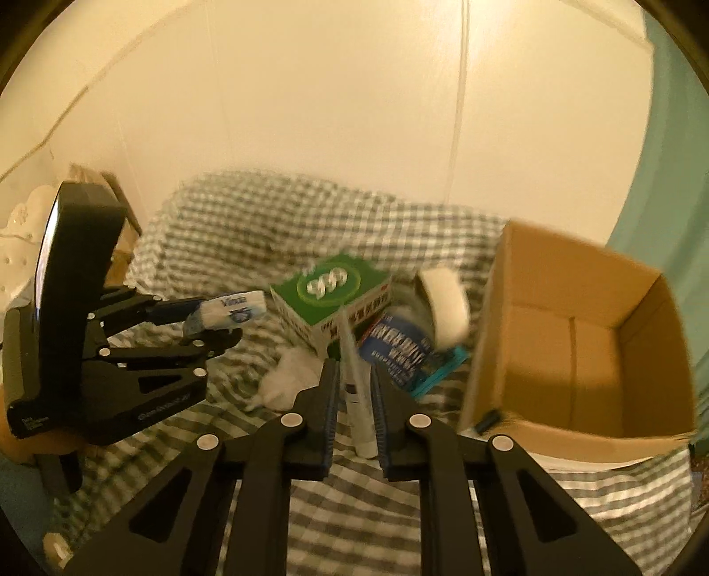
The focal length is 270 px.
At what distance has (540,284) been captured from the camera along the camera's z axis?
22.0cm

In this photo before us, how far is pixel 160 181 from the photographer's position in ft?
1.604

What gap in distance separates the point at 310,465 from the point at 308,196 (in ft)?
1.237

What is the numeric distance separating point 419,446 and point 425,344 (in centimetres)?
15.5

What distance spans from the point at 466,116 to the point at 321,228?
25.6cm

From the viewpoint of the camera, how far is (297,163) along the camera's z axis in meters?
0.396

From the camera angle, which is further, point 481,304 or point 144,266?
point 144,266

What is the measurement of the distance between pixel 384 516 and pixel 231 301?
0.180 meters

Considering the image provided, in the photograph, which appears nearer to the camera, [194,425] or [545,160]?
[194,425]

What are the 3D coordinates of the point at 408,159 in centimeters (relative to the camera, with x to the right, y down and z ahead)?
(7.6, -19.6, 34.8)

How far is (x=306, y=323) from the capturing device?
0.218 meters

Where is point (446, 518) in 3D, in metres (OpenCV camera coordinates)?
(0.020, 0.048, 0.043)

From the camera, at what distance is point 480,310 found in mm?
268

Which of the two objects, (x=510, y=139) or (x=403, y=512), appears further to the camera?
(x=510, y=139)

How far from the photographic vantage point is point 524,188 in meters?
0.318

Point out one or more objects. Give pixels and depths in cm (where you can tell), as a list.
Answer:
- white tube (357,390)
- open cardboard box (576,346): 21.2 cm
- grey checked bedspread (355,510): 13.5 cm
- blue packet (403,350): 21.5 cm
- white roll (446,306): 21.0 cm
- green box (333,293): 23.7 cm

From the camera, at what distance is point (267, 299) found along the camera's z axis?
325 mm

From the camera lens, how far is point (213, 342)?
6.58 inches
